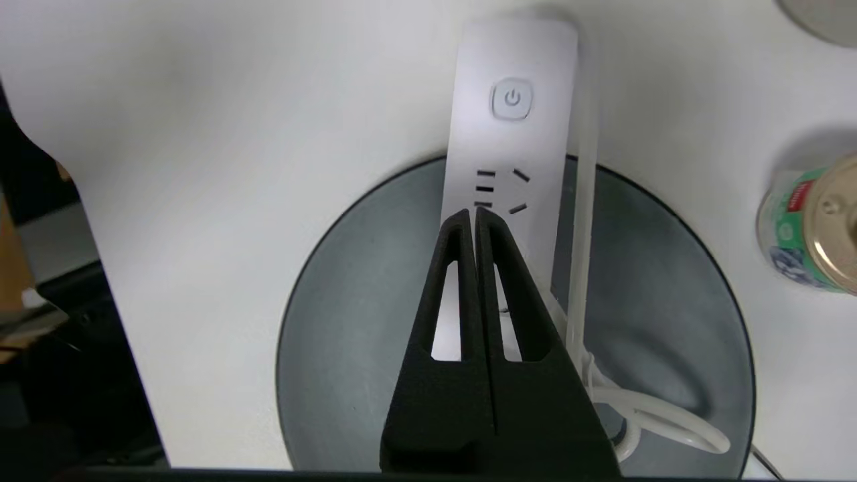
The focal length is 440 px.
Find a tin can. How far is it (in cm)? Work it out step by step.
Location: (807, 211)
Edges: (807, 171), (807, 284)
Span in pixels = 284 - 171 = 113 px
True span ~ 5.7 cm
Distance = focal length * true span / span in pixels = 440 * 5.7 / 113 = 22.2 cm
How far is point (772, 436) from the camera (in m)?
0.231
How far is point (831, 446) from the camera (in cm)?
23.0
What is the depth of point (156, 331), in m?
0.240
